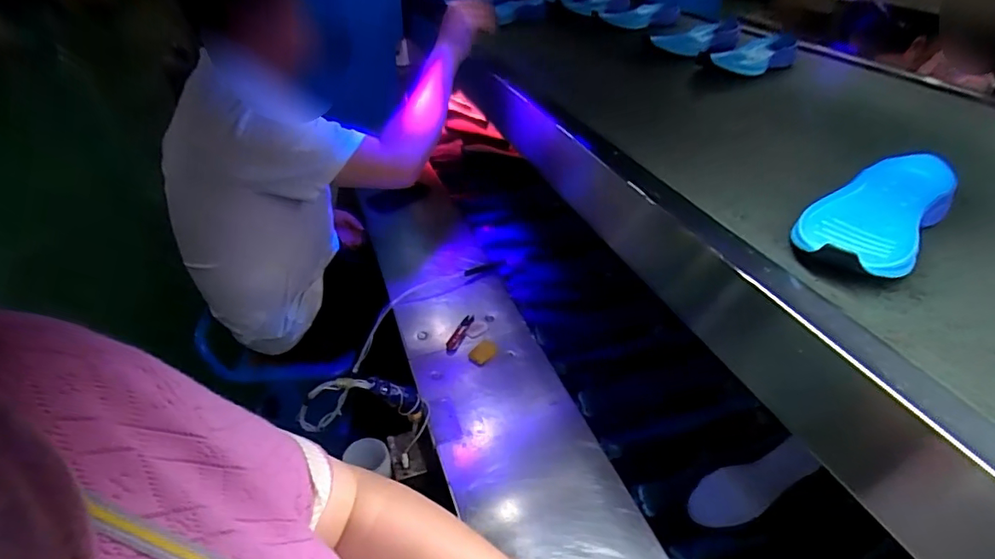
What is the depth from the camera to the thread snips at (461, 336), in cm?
99.1
